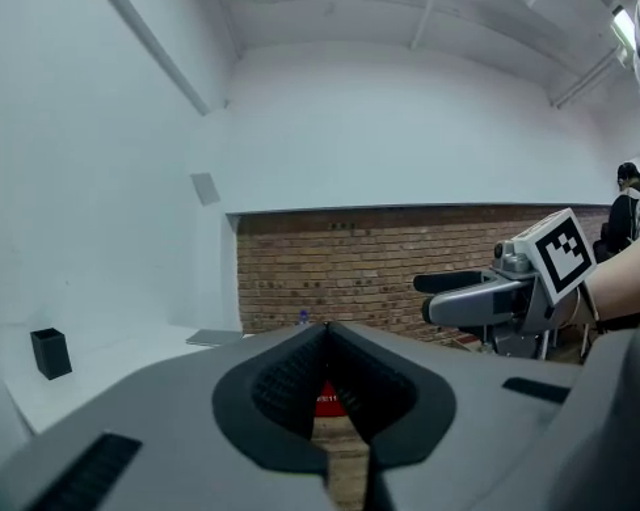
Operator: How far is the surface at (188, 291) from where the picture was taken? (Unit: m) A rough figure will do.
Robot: 1.2 m
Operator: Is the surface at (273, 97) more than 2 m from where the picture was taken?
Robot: No
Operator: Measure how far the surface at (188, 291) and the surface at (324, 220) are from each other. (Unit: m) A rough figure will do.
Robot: 1.1 m
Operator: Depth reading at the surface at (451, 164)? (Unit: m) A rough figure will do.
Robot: 1.4 m
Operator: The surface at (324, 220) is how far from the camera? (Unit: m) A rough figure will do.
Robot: 1.5 m
